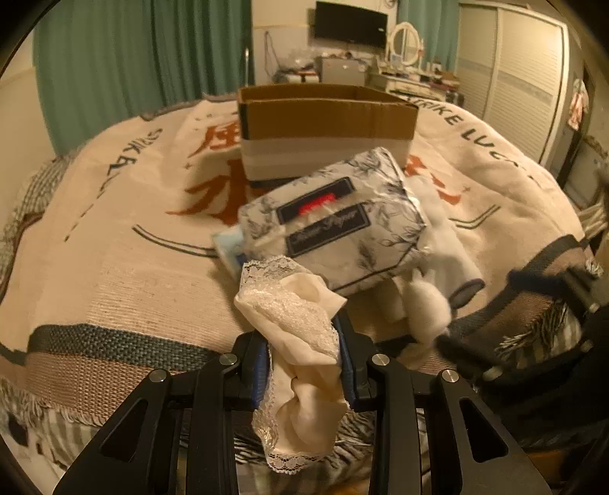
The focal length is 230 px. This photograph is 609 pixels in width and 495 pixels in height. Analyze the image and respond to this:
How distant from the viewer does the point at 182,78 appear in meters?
1.493

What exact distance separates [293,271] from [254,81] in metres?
2.322

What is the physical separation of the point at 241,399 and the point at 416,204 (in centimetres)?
13.5

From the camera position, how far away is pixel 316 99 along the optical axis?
0.191 metres

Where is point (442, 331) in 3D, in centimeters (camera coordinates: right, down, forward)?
(10.1, 5.3, 14.0)

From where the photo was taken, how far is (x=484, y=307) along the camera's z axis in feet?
0.555

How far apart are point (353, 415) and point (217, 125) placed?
0.546m

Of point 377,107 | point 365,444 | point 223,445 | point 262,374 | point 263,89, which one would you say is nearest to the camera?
point 223,445

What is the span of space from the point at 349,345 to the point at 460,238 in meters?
0.223

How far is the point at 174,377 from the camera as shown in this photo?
68 mm

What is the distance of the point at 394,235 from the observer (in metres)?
0.125

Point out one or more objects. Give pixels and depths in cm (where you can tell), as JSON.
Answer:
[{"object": "beige printed blanket", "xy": [114, 236], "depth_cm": 16.3}, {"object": "open brown cardboard box", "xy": [327, 126], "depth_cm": 21.3}, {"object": "floral plastic-wrapped tissue pack", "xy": [335, 229], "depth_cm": 13.2}, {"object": "cream lace-trimmed cloth", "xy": [301, 324]}]

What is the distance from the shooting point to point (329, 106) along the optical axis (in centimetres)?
19.8

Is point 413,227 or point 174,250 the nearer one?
point 413,227

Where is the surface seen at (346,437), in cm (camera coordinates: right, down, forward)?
(2.6, 10.2, 10.2)

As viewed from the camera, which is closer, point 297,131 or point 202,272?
point 202,272

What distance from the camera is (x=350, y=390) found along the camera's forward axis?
0.222 feet

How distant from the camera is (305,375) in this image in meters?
0.085
